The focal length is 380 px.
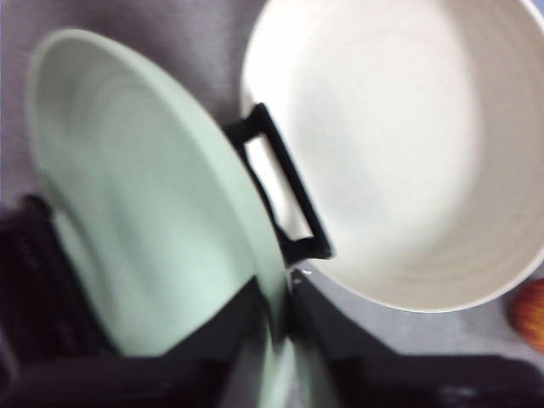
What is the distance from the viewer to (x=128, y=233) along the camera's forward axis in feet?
0.611

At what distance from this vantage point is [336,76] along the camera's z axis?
0.243 meters

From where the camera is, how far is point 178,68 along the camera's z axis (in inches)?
11.92

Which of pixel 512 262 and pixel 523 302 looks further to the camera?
pixel 523 302

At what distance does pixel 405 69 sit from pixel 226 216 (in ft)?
0.448

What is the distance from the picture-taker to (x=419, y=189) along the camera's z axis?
0.231 m

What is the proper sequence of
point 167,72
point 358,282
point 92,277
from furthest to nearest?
point 167,72 > point 358,282 > point 92,277

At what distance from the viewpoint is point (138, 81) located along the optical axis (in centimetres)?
13.3

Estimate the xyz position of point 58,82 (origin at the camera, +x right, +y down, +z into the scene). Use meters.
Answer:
(-0.090, -0.050, 0.158)

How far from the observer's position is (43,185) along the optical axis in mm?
208

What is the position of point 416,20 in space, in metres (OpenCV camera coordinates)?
(0.070, -0.092, 0.195)

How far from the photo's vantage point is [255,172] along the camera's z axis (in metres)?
0.286

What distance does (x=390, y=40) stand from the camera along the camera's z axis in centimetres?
21.0

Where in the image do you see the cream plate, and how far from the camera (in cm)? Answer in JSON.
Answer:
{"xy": [399, 144], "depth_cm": 23.2}

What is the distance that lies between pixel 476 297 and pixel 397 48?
0.138m

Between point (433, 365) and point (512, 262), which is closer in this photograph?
point (433, 365)

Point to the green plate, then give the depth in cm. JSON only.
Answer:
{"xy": [145, 221], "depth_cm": 17.4}

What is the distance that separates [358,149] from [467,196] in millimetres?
75

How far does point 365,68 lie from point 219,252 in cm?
14.4
